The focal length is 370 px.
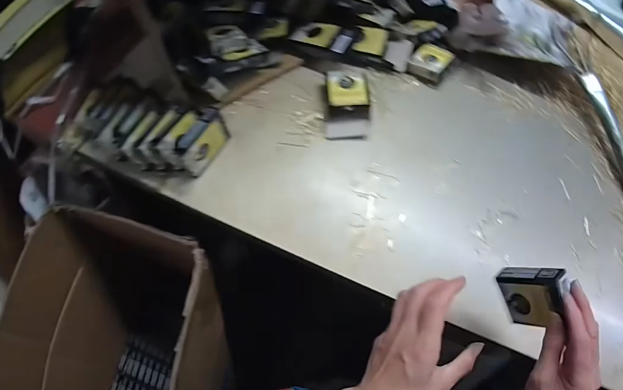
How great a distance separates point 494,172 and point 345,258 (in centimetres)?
22.7

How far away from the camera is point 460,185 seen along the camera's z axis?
0.427 meters

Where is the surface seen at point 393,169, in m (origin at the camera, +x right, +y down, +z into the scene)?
(0.098, -0.032, 0.442)

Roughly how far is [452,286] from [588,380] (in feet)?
0.489

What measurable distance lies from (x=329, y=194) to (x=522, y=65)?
0.379m

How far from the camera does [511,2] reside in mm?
453

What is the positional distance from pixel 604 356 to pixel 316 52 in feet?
1.858

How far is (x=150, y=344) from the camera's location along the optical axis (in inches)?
30.72

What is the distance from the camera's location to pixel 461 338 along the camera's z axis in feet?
1.167

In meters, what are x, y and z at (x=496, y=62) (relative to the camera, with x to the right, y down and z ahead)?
(0.278, -0.221, 0.503)

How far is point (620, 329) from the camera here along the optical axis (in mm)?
326

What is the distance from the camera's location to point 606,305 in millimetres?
341

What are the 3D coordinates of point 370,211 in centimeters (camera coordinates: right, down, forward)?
(6.7, 1.8, 41.7)

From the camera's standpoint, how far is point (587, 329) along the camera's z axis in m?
0.222

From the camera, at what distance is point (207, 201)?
436mm

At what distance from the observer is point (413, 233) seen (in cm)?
40.1

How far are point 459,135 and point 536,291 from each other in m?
0.254
